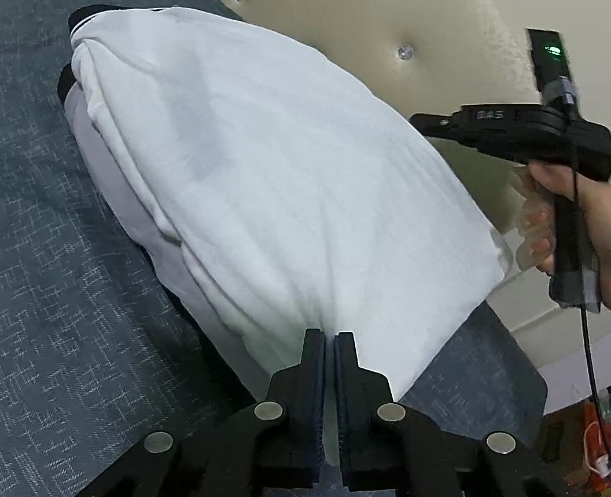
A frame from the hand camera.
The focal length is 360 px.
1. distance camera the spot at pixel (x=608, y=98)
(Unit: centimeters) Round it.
~26 cm
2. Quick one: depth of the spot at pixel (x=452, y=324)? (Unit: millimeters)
~167 mm
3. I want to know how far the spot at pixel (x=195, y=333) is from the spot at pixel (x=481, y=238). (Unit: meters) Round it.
~0.21 m
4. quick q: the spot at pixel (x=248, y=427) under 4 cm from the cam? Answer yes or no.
no
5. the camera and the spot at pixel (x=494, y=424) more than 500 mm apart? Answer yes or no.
no
